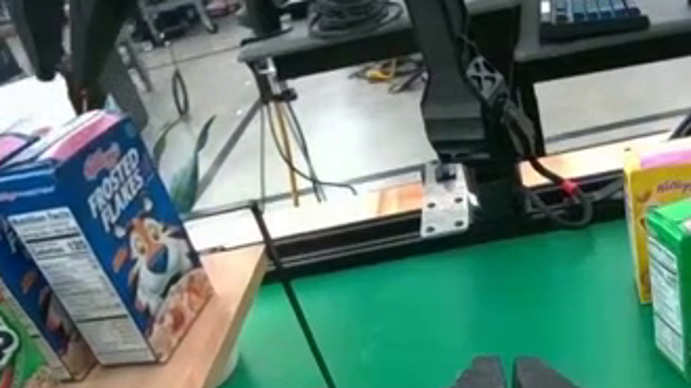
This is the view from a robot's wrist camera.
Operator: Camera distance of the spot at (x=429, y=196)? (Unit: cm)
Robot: Roughly 76.0 cm from the viewpoint.
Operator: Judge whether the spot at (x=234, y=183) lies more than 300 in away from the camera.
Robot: No
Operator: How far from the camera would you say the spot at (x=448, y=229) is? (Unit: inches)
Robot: Somewhere near 26.9 in.
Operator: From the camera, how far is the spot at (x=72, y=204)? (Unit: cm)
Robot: 34.9 cm from the camera.
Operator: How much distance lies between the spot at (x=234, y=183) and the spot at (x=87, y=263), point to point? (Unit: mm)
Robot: Roughly 2775 mm in a straight line.
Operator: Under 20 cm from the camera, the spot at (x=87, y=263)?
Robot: No
